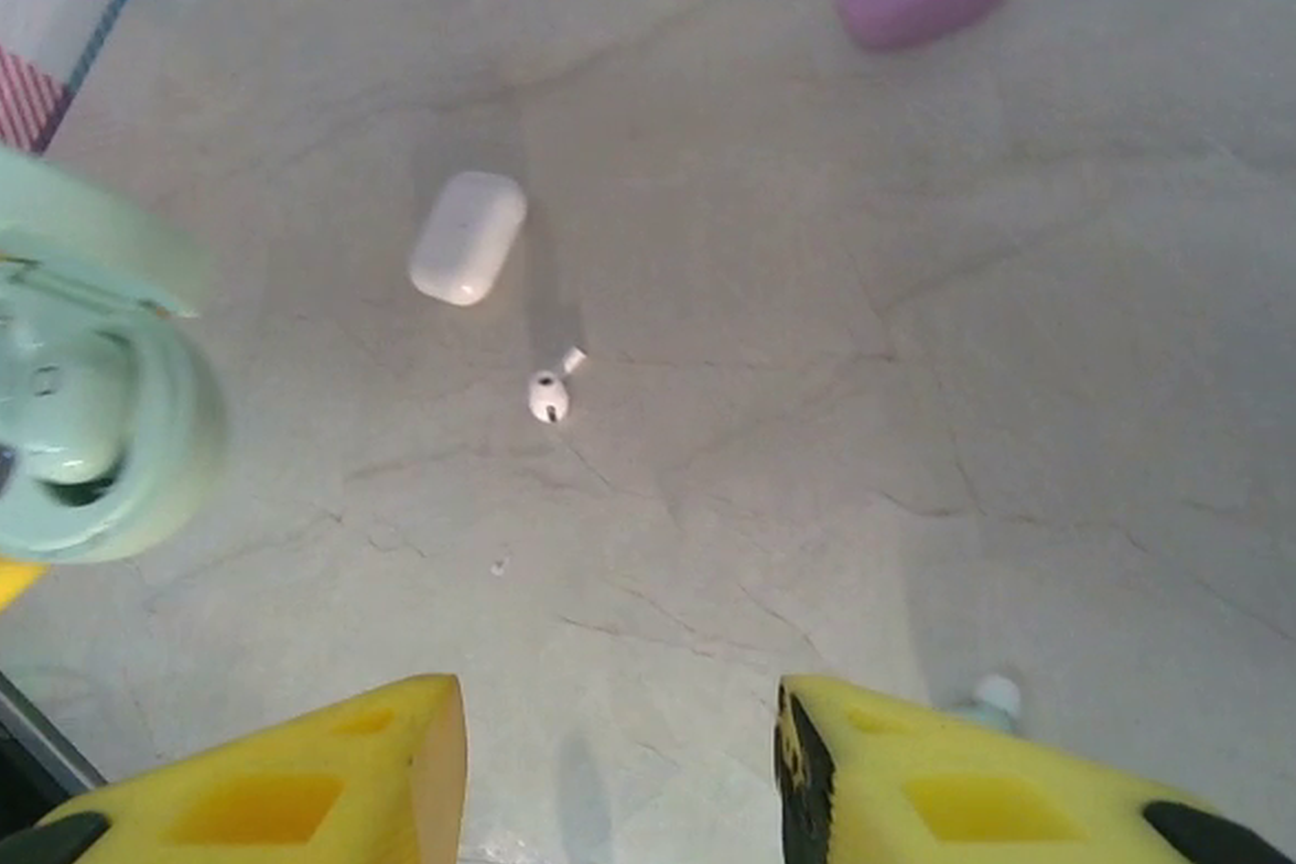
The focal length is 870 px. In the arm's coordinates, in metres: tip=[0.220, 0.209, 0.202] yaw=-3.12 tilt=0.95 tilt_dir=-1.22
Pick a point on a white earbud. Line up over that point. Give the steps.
White earbud: pixel (549, 393)
Spot straight below the gripper: (896, 753)
Gap right in the image ≈ -0.105 m
Gap up in the image ≈ 0.127 m
Image right, in the arm's axes = (cos(yaw), sin(yaw)) = (cos(-3.12), sin(-3.12)) = (-1.000, -0.022)
Image up, in the arm's axes = (-sin(yaw), cos(yaw)) = (0.022, -1.000)
Move = gap right × image right + gap up × image up = -0.105 × (-1.000, -0.022) + 0.127 × (0.022, -1.000) = (0.108, -0.125) m
Target = tip + move = (0.220, 0.209) + (0.108, -0.125) = (0.328, 0.084) m
Length of the move = √(0.108² + (-0.125)²) = 0.165 m
Lined up before moving (within 0.02 m)? 0.165 ≥ 0.02, so no
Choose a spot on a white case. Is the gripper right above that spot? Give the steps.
White case: pixel (463, 239)
Spot straight below the gripper: (896, 753)
Gap right in the image ≈ -0.144 m
Gap up in the image ≈ 0.204 m
Image right, in the arm's axes = (cos(yaw), sin(yaw)) = (cos(-3.12), sin(-3.12)) = (-1.000, -0.022)
Image up, in the arm's axes = (-sin(yaw), cos(yaw)) = (0.022, -1.000)
Move = gap right × image right + gap up × image up = -0.144 × (-1.000, -0.022) + 0.204 × (0.022, -1.000) = (0.148, -0.201) m
Target = tip + move = (0.220, 0.209) + (0.148, -0.201) = (0.368, 0.008) m
Length of the move = √(0.148² + (-0.201)²) = 0.250 m
Lined up (within 0.02 m)? 0.250 ≥ 0.02, so no
